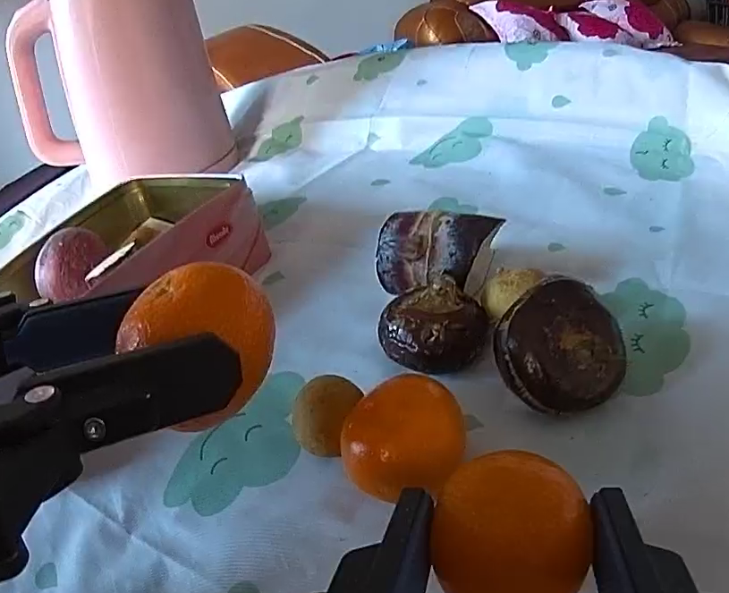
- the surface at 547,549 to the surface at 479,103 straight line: 0.367 m
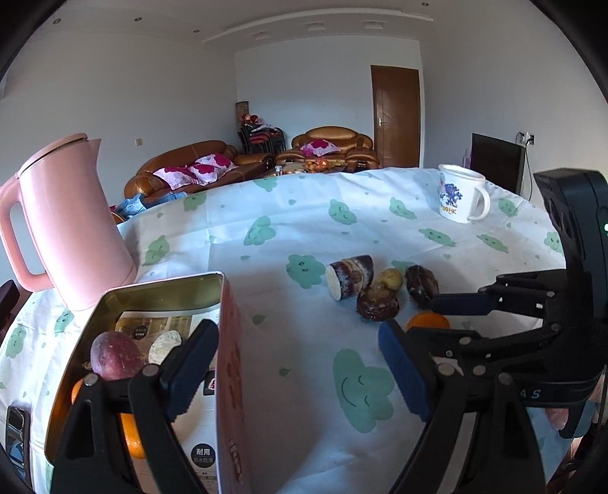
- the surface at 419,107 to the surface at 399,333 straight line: 4.601 m
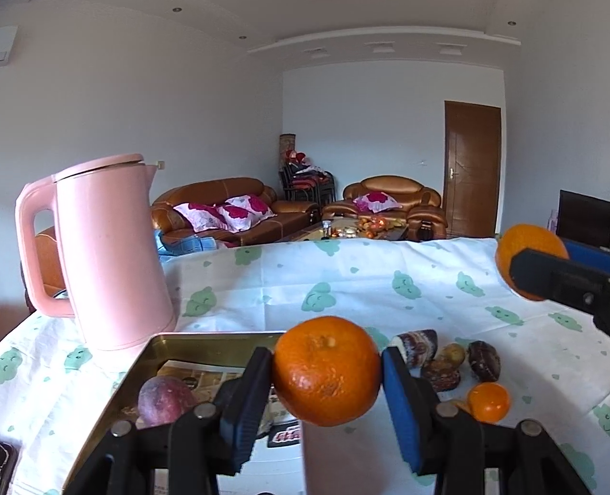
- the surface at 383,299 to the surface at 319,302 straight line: 0.096 m
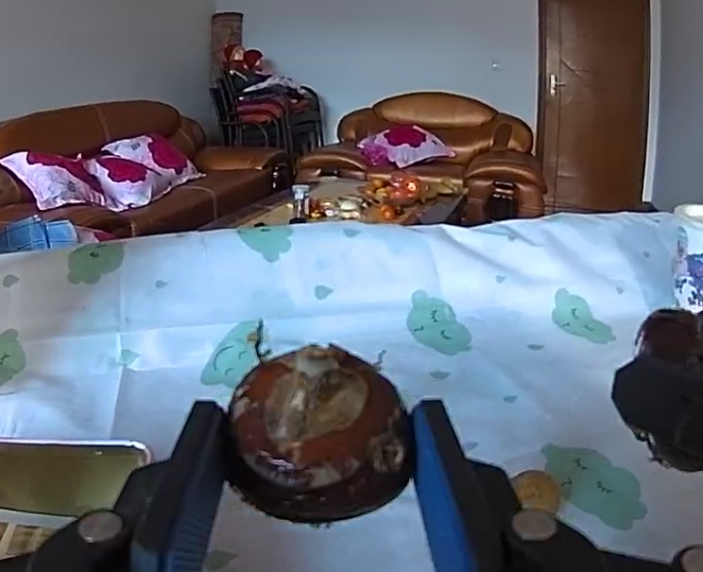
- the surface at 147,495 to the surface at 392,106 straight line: 4.075 m
